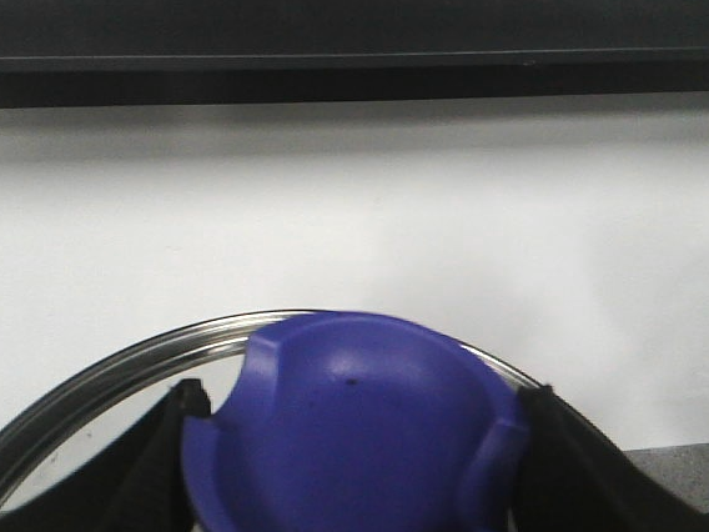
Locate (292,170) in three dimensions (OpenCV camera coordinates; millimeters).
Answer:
(-37, -57, 368)

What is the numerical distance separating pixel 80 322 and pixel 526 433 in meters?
0.364

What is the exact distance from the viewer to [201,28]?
0.275 meters

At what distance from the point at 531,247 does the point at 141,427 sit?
0.353 meters

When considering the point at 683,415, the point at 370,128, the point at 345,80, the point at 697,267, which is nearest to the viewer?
the point at 345,80

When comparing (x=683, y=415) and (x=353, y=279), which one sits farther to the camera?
(x=683, y=415)

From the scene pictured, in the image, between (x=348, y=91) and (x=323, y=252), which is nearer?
(x=348, y=91)

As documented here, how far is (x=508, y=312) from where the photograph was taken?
0.432 metres

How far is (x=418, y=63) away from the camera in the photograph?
0.281 m

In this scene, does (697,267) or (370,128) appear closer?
(370,128)

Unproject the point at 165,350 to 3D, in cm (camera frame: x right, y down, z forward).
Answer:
(-5.4, 2.4, 17.7)

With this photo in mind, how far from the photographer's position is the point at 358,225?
0.389 meters

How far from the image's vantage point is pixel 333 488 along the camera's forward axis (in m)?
0.103

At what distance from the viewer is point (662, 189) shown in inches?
15.81

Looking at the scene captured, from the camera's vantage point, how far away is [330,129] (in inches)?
14.15

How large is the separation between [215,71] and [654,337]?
1.196ft

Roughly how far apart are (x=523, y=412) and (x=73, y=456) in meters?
0.370

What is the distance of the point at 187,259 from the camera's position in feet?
1.273

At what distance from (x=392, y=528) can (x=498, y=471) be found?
20mm

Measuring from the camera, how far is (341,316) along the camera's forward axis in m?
0.122

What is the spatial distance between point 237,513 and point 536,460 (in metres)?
0.047

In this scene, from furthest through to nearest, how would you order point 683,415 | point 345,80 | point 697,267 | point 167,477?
point 683,415
point 697,267
point 345,80
point 167,477

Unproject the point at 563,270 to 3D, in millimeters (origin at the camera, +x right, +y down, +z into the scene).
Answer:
(143, 3, 420)
